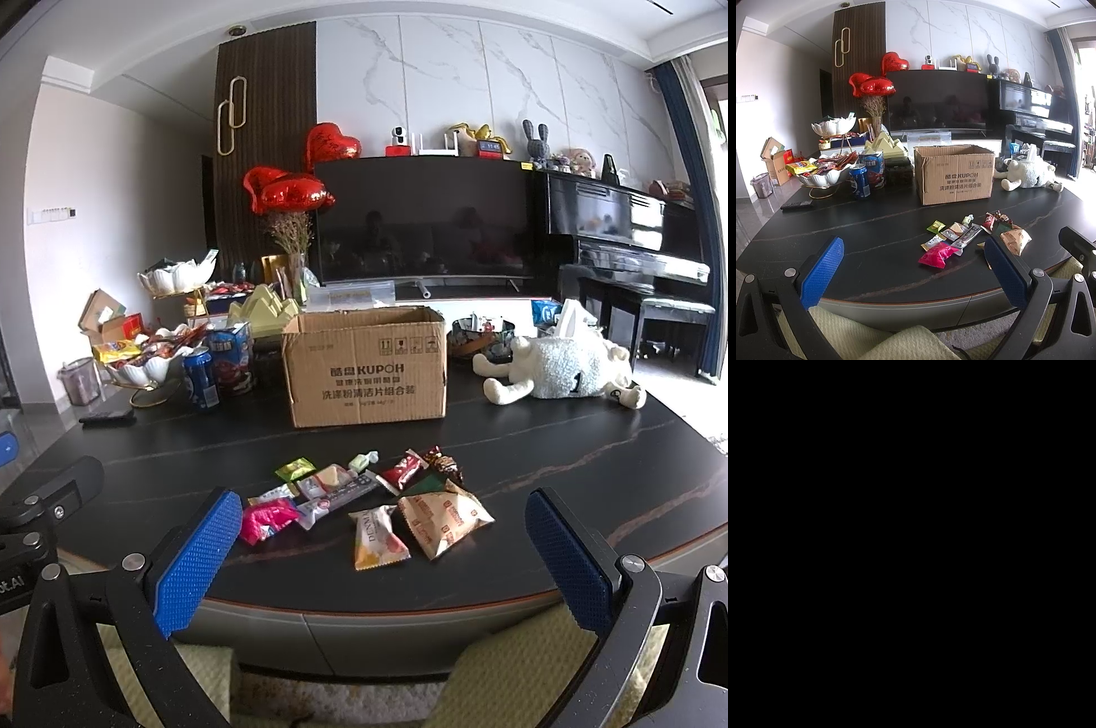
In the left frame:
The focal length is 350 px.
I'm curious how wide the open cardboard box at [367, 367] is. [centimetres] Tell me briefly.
The open cardboard box at [367, 367] is roughly 23.2 centimetres across.

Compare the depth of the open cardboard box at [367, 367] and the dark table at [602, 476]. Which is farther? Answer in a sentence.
Checking the open cardboard box at [367, 367] against the dark table at [602, 476], the farther from the camera turns out to be the open cardboard box.

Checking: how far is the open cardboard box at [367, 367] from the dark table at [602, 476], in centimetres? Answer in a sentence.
The distance from the open cardboard box at [367, 367] to the dark table at [602, 476] is 35.5 centimetres.

